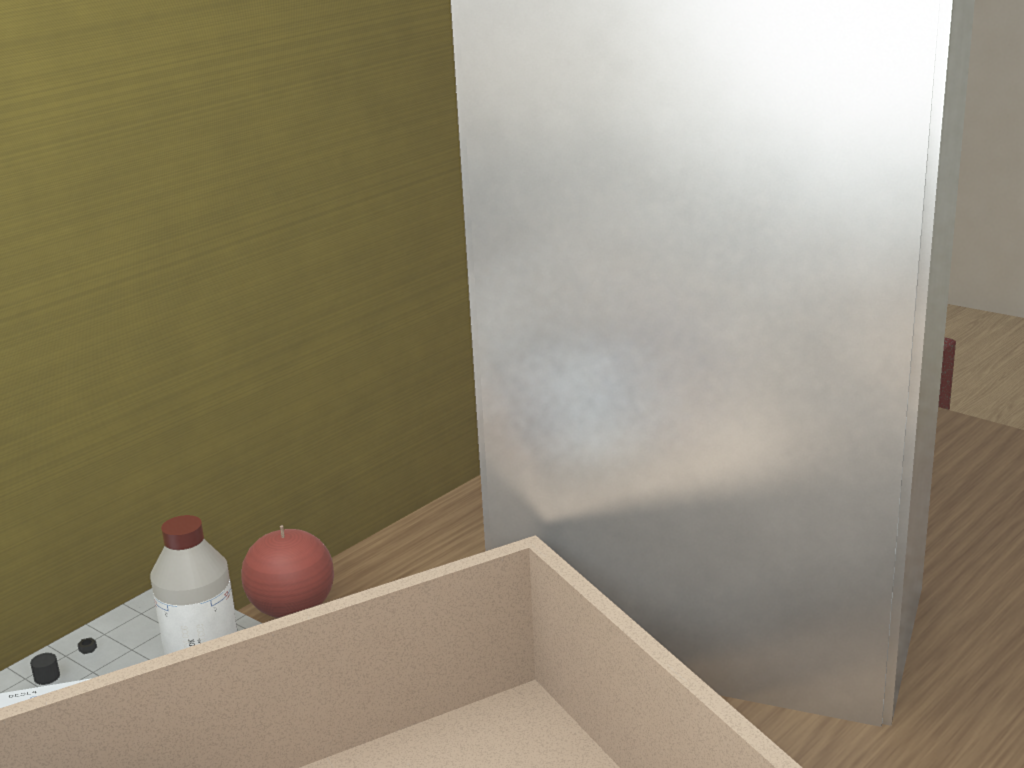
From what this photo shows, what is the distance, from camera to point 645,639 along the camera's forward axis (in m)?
0.892

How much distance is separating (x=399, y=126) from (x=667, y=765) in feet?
3.184

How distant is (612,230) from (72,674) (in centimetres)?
56.1

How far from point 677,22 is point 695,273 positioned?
0.529 ft

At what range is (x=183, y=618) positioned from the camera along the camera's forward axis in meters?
1.036

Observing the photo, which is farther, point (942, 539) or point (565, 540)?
point (942, 539)

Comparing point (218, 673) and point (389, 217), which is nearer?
point (218, 673)

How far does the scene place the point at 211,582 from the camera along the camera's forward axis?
1034 millimetres

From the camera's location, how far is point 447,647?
998 millimetres

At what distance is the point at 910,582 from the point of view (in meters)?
1.004

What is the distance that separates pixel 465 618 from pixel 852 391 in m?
0.321

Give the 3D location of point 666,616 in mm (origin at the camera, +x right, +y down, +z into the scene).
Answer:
(114, 172, 1017)

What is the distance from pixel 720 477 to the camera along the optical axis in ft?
3.125

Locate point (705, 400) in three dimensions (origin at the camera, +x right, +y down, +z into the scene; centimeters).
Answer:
(13.1, 1.1, 93.3)

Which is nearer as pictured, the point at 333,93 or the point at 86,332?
the point at 86,332

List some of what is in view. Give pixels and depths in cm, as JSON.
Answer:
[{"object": "cap", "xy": [45, 668], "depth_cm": 107.2}]

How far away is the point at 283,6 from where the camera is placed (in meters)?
1.478

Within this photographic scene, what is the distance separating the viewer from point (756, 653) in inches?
39.38
